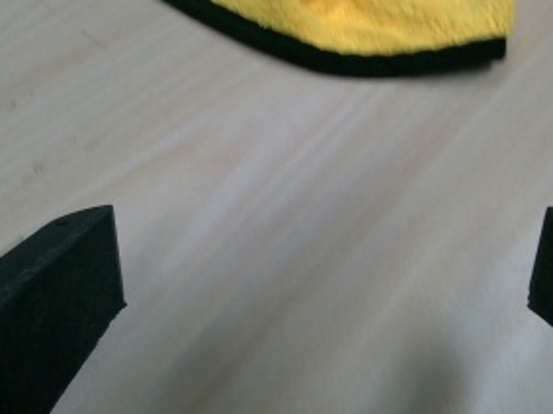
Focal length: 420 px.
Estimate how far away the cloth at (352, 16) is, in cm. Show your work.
Physical span ~ 13.6 cm
Opposite edges: (190, 16), (512, 16)
Apparent span = 512 - 190 = 322 px
Depth = focal length * physical span / apparent span = 420 * 13.6 / 322 = 17.7 cm
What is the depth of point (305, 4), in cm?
17.5
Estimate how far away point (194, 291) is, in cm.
12.3
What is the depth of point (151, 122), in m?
0.155
